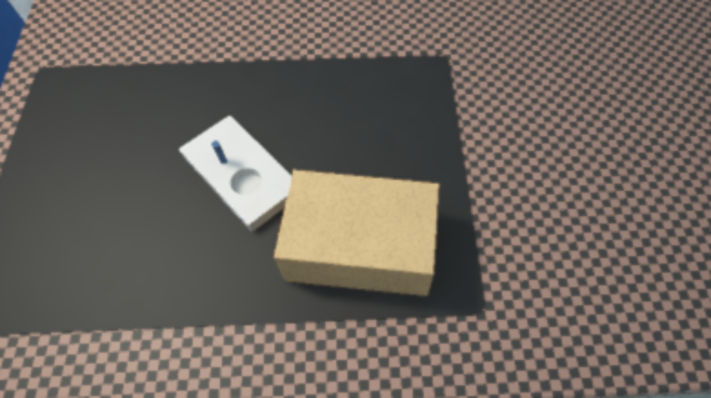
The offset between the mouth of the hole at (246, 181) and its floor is 13 mm.
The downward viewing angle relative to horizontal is 60 degrees.
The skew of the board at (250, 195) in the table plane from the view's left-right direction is 48 degrees.
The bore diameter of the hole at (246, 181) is 31 mm.
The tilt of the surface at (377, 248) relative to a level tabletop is 0 degrees.
